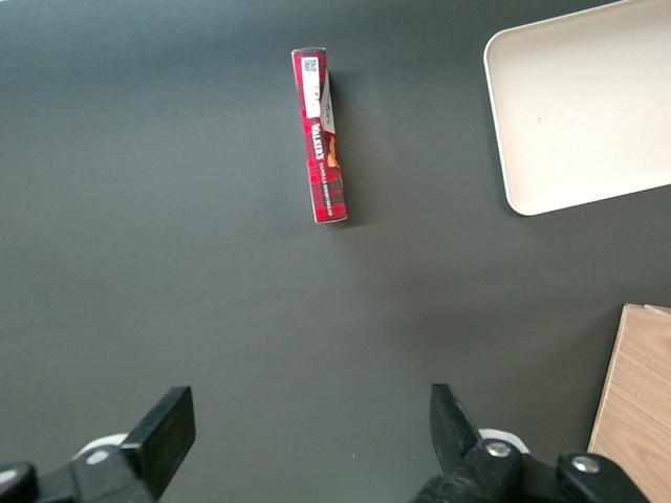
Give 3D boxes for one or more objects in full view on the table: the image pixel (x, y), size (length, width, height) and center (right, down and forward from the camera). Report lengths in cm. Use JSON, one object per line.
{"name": "red Walkers shortbread box", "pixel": [311, 77], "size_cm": [21.4, 4.3, 9.7], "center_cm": [-2.0, -14.8, 55.4]}

